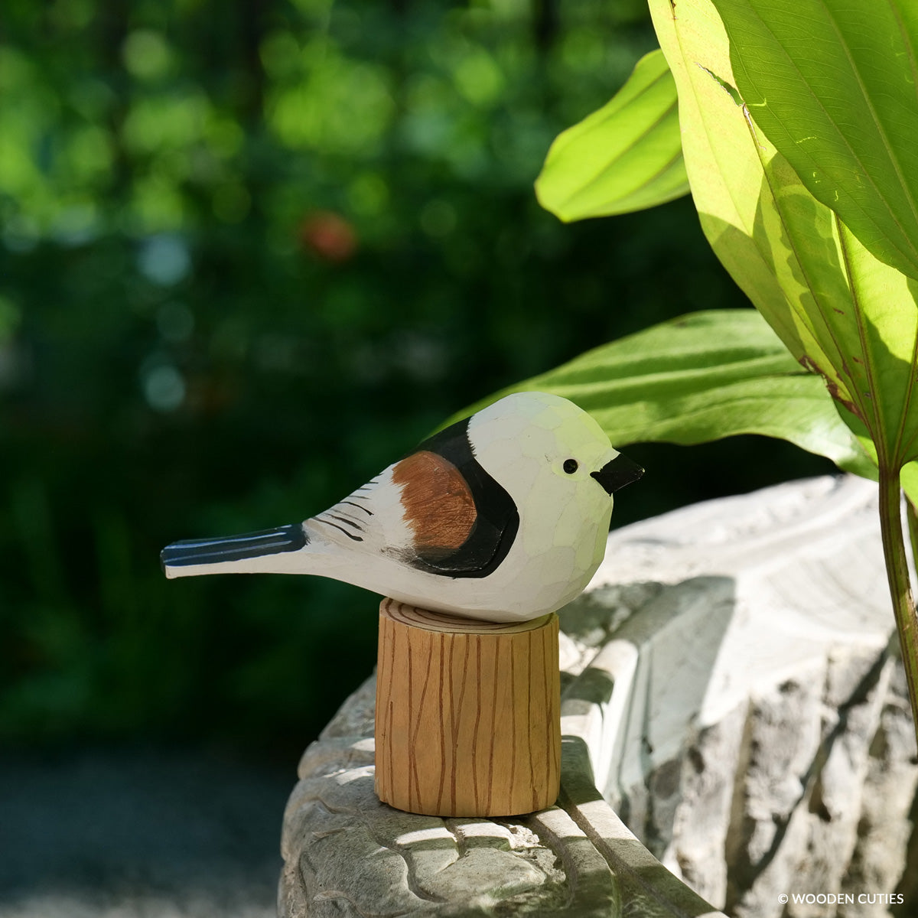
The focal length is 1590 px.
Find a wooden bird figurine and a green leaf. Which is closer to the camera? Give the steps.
Wooden bird figurine: pixel (458, 517), depth: about 33.2 cm
Green leaf: pixel (702, 386), depth: about 40.0 cm
Depths: 33.2 < 40.0
Answer: wooden bird figurine
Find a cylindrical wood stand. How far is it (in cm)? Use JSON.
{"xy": [467, 713], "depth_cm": 33.3}
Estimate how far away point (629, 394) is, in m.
0.408
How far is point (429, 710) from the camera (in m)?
0.335
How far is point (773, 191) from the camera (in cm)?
33.2
